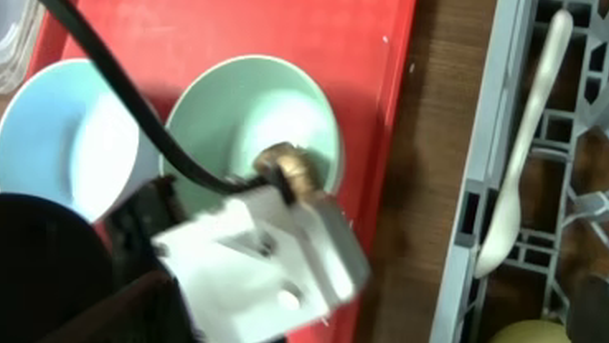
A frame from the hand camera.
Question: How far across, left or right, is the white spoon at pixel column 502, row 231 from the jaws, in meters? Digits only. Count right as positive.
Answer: 0.065

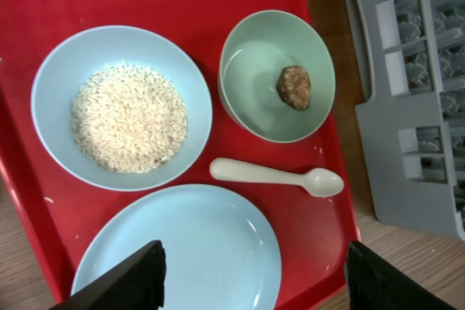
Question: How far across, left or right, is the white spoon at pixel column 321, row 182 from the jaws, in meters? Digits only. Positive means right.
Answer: 0.073

